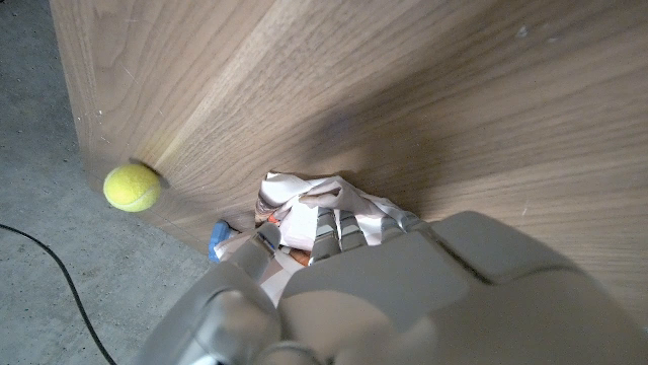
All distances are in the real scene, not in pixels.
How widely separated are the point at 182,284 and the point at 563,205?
1349mm

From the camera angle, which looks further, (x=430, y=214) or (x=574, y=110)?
(x=430, y=214)

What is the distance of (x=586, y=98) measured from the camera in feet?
0.320

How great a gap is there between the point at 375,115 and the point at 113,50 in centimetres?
22.1

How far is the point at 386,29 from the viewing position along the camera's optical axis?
0.349 ft

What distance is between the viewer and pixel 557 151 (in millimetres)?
117

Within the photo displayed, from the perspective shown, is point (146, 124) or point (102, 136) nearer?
point (146, 124)

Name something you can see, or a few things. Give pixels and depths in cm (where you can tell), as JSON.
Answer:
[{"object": "ball", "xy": [133, 188], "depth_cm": 37.2}, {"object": "cloth", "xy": [309, 202]}]

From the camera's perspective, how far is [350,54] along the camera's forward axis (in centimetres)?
12.0

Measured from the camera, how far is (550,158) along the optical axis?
0.121 m

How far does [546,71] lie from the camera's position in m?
0.096

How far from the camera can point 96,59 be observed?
0.206 meters

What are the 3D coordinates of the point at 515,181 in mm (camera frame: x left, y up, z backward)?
(-121, 4, -138)

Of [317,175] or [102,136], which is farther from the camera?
[102,136]

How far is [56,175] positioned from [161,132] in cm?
106.4

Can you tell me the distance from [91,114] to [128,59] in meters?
0.184

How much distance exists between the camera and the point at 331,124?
0.159 m

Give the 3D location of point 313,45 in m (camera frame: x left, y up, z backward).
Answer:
(0.003, 0.073, -0.124)
